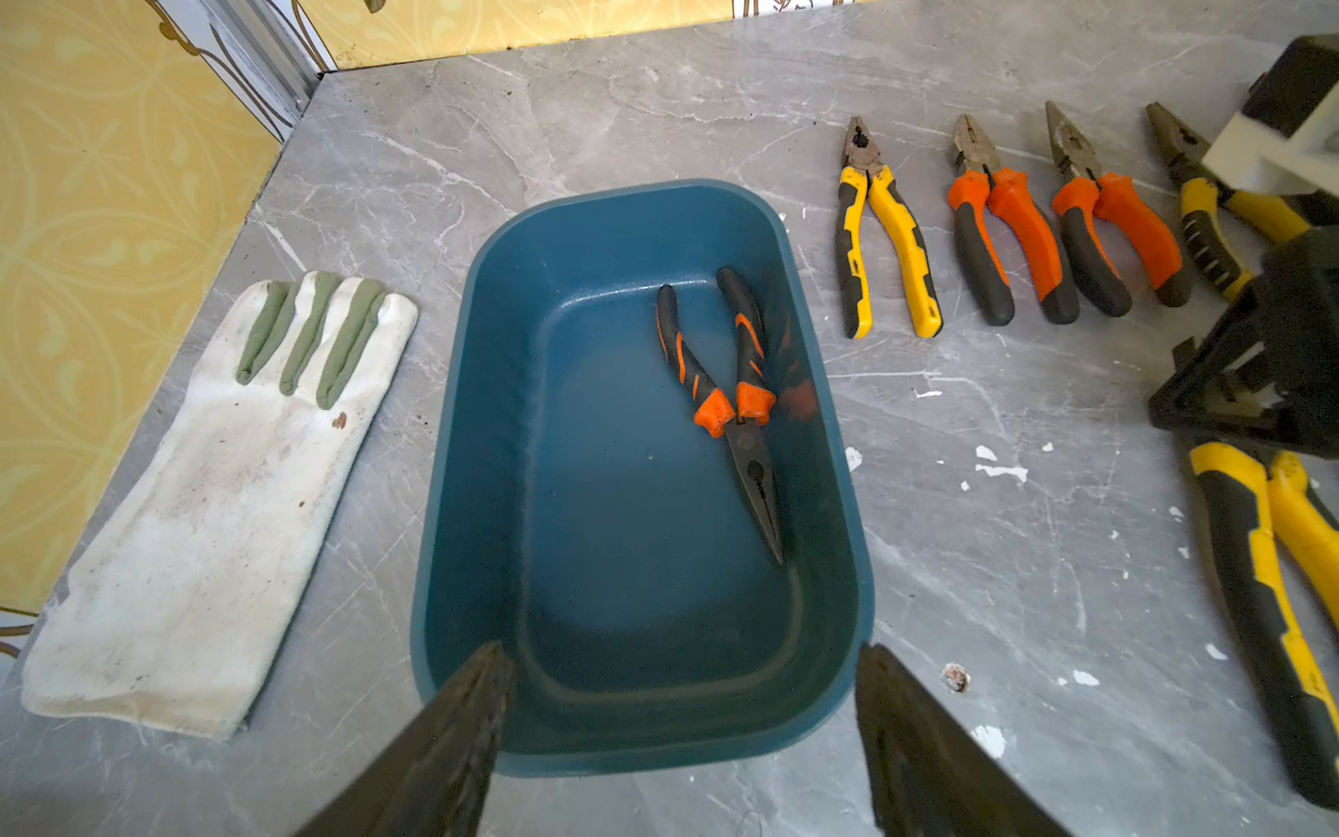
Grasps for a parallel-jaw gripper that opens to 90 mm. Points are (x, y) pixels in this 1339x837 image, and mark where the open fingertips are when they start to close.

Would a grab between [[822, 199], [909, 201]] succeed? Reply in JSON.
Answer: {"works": true}

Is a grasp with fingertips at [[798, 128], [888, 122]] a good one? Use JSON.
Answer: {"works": false, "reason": "slips"}

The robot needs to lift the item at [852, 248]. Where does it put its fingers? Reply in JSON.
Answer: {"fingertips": [[816, 226], [919, 218]]}

